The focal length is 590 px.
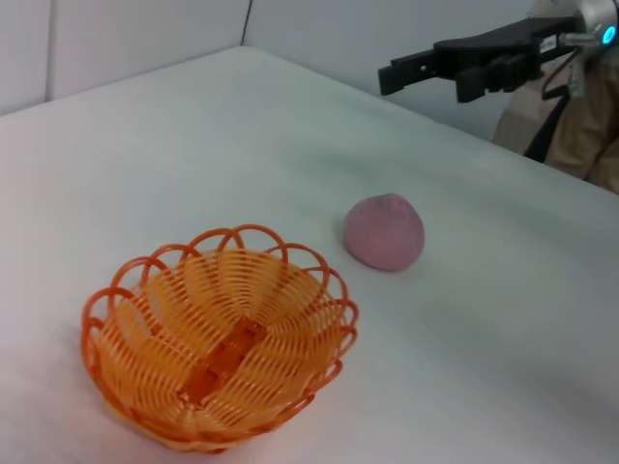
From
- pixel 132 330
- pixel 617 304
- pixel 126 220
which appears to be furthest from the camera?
pixel 617 304

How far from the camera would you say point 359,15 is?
0.791 meters

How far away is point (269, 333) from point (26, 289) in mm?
140

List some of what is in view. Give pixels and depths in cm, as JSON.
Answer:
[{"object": "basket", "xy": [217, 333], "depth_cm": 33.4}]

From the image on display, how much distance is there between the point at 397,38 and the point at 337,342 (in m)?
0.580

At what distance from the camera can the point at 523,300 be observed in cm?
47.7

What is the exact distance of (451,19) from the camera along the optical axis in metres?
0.764

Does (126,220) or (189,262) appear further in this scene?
(126,220)

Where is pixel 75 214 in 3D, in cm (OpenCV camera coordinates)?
(-15.6, -1.4, 40.8)

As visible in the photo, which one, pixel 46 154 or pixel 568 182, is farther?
pixel 568 182

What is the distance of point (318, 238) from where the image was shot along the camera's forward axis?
47.0 centimetres

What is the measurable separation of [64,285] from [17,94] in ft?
0.758

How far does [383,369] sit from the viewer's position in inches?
14.32

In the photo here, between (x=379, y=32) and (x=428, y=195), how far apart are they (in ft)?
1.000

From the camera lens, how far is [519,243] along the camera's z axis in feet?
1.844

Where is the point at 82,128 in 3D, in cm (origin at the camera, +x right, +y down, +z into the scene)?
(-19.0, -9.2, 51.2)

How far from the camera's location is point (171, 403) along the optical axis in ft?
0.953

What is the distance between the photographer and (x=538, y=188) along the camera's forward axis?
2.286ft
